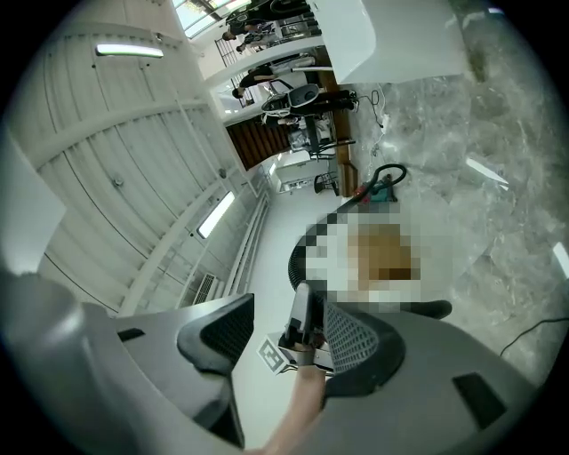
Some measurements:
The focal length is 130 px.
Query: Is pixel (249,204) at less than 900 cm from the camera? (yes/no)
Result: yes
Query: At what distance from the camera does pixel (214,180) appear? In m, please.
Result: 2.563 m
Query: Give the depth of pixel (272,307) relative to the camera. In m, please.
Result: 2.110 m
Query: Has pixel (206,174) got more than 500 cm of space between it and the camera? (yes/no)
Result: no
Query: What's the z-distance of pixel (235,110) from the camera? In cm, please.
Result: 290.9 cm
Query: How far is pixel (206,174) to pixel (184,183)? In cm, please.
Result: 60.9 cm
